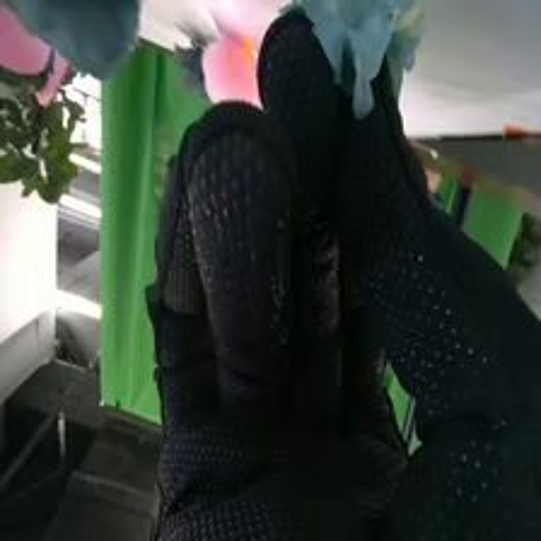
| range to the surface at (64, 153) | 222 centimeters |
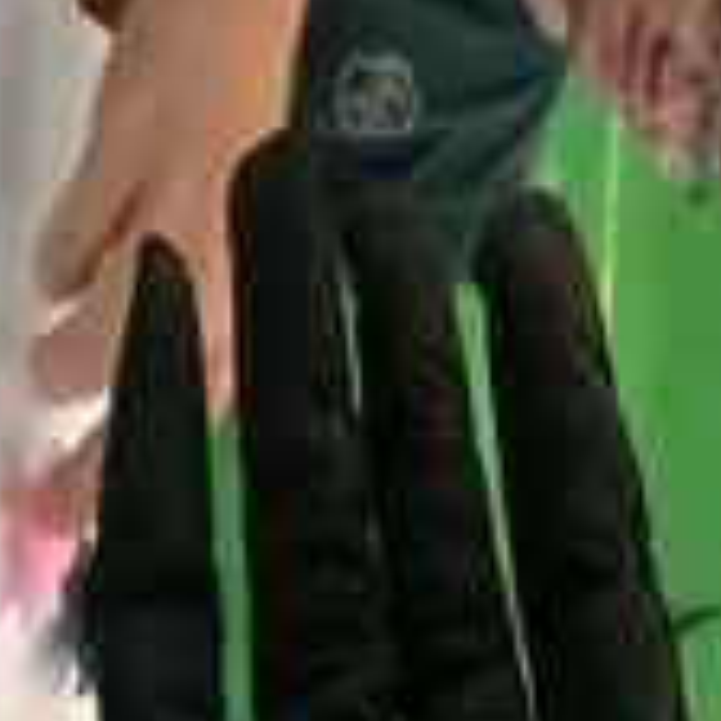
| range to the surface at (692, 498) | 143 centimeters |
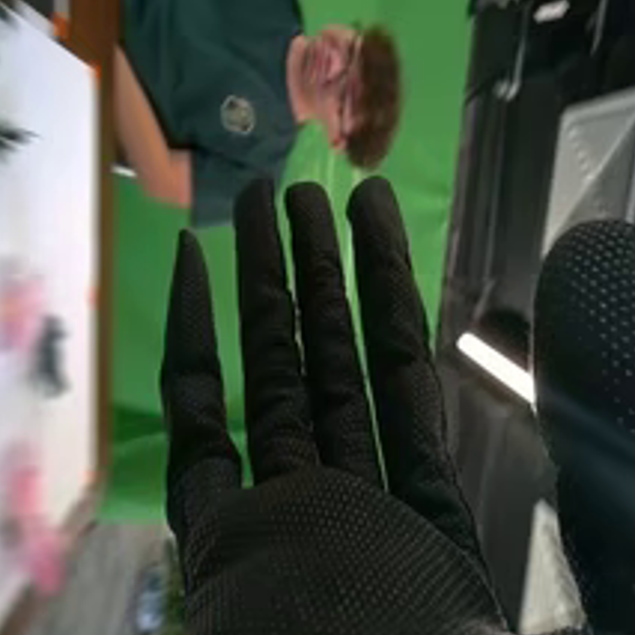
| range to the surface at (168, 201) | 89 centimeters |
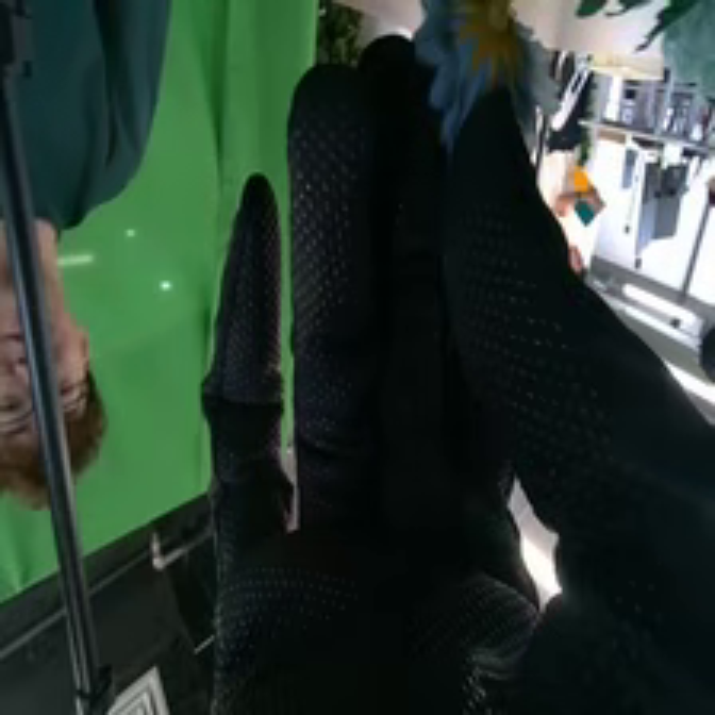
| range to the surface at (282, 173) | 147 centimeters |
